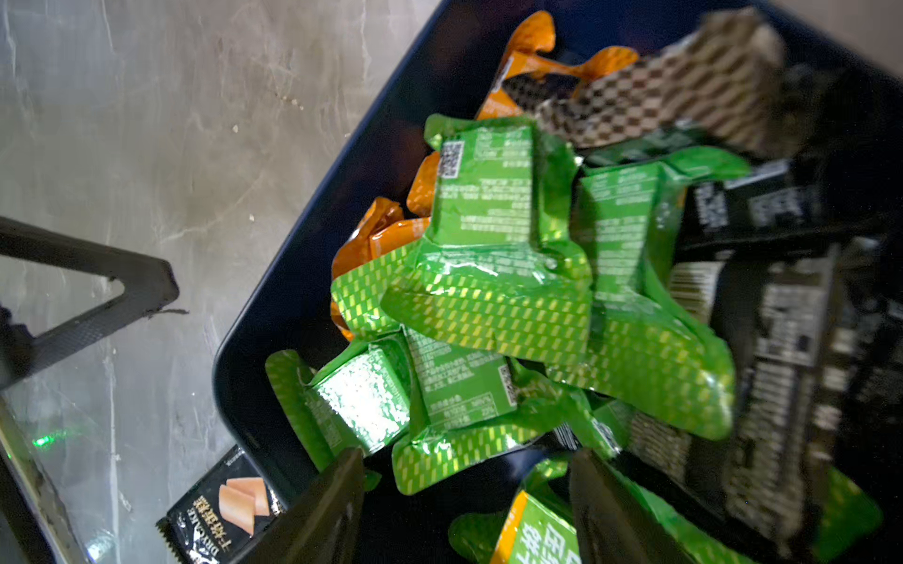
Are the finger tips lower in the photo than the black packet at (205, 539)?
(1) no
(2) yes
(1)
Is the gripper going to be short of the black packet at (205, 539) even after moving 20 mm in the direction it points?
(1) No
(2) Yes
(2)
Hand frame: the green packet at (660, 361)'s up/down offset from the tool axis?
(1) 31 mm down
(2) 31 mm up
(2)
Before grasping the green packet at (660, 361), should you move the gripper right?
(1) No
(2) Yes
(2)
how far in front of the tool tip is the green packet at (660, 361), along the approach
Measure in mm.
7 mm
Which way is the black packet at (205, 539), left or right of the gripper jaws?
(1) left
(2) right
(1)
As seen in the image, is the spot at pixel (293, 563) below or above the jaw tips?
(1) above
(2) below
(2)
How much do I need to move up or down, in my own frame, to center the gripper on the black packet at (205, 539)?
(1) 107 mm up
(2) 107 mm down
(2)
